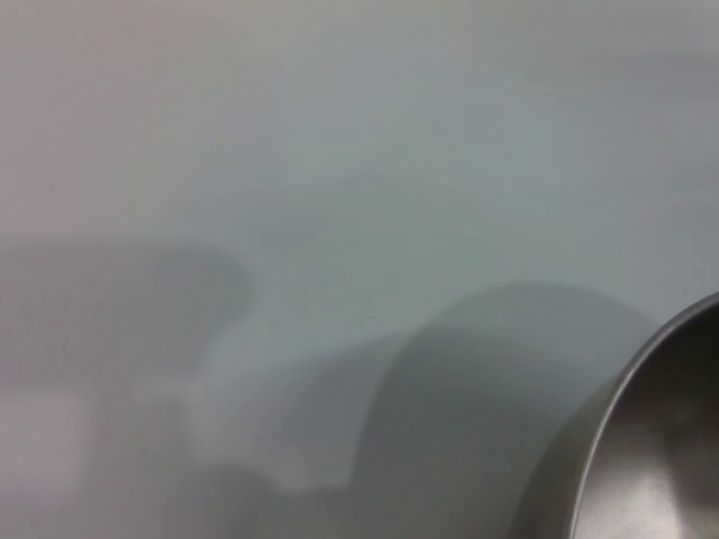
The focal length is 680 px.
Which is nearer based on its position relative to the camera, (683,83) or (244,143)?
(244,143)

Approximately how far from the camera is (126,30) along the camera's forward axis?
0.30 m

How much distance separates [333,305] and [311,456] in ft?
0.20

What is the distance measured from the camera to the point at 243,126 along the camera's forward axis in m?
0.30

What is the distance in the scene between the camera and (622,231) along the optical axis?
349 millimetres

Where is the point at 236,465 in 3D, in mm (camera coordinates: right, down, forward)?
(-41, 68, 241)

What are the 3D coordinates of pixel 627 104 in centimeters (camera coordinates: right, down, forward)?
(15.6, -9.5, 39.3)

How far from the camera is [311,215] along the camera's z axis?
0.967 feet

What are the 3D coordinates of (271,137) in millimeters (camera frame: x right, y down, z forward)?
(-36, -60, 305)

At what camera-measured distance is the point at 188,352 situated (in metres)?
0.25

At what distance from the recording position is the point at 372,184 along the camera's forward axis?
312 millimetres

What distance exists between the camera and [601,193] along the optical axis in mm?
356

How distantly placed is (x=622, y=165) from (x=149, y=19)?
0.25m

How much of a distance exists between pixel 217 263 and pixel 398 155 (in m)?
0.11

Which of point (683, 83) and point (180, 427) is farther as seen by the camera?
point (683, 83)

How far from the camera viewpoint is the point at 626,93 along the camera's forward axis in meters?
0.40

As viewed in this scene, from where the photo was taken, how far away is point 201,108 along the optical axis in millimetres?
299

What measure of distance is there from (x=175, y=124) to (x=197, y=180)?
2.8 cm

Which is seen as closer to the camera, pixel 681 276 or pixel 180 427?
pixel 180 427

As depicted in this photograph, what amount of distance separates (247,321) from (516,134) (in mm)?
179
